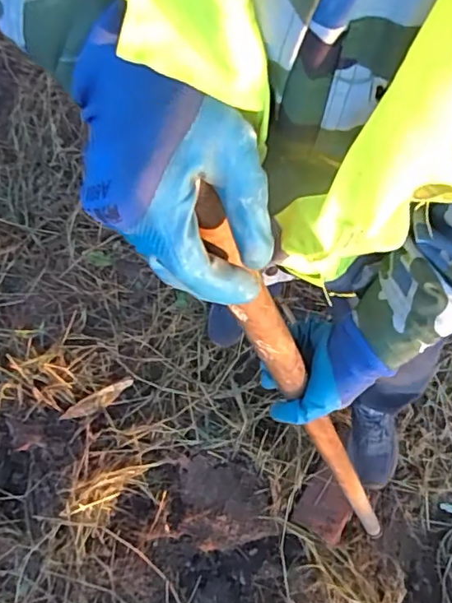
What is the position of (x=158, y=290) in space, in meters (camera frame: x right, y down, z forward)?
(-0.164, -0.024, 1.318)

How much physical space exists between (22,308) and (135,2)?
1.20m

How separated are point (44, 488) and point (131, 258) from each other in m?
0.59

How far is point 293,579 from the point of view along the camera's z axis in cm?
119.2

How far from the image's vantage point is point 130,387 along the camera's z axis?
1.29 metres

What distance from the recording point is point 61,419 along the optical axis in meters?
1.26

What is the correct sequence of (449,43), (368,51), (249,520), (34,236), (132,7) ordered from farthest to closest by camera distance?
(34,236) > (249,520) > (132,7) > (368,51) > (449,43)

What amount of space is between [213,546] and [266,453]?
0.802ft

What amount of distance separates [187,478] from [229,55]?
3.662ft

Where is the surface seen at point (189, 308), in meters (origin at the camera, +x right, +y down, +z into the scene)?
(-0.088, 0.018, 1.310)

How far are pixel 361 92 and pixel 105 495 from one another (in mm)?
1150

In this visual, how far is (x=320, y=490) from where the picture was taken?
1.20 metres

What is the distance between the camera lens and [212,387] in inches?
50.52

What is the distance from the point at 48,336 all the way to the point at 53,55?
1080 millimetres

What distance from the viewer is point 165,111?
0.26 meters

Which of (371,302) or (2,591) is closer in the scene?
(371,302)

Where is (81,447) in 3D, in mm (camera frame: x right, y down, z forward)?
(-335, 340, 1233)

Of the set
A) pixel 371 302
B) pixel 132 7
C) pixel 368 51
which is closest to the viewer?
pixel 368 51

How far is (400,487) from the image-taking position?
1.26 meters

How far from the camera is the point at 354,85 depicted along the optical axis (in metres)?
0.25

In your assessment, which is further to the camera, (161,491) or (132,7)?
(161,491)

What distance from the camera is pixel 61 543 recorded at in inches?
47.57

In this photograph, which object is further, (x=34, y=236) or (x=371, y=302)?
(x=34, y=236)
